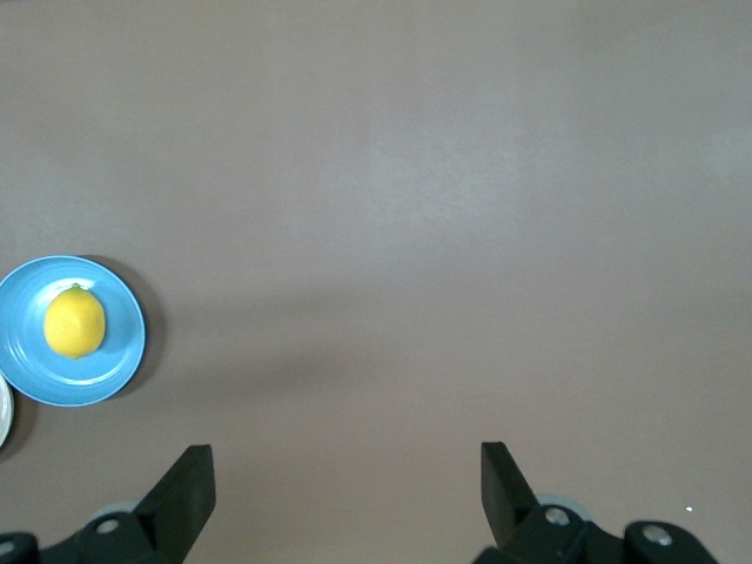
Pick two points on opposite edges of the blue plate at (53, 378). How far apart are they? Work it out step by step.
Physical span: about 20.0 cm
Edges: (72, 256), (72, 405)
Apparent span = 405 - 256 = 149 px
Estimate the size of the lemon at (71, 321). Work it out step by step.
Physical span: about 7.6 cm
Edges: (52, 301), (97, 347)
Apparent span = sqrt((97 - 52)^2 + (347 - 301)^2) = 64 px
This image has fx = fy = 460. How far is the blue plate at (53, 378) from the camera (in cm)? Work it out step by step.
Depth = focal length * physical span / apparent span = 460 * 20.0 / 149 = 61.7 cm
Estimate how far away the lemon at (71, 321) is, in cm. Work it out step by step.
Depth = focal length * physical span / apparent span = 460 * 7.6 / 64 = 54.6 cm
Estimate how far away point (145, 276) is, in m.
0.605
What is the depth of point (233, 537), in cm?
64.9
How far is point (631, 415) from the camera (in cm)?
64.9
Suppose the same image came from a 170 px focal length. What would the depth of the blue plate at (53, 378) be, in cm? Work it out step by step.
Depth = focal length * physical span / apparent span = 170 * 20.0 / 149 = 22.8 cm
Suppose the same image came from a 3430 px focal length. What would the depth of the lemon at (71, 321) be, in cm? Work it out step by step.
Depth = focal length * physical span / apparent span = 3430 * 7.6 / 64 = 407.3 cm
